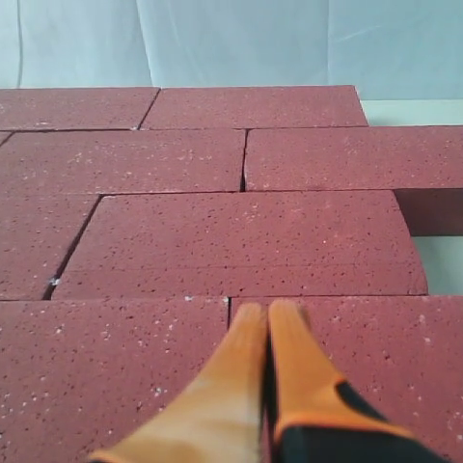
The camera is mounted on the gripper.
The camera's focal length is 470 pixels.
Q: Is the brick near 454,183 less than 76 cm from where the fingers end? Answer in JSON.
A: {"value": true}
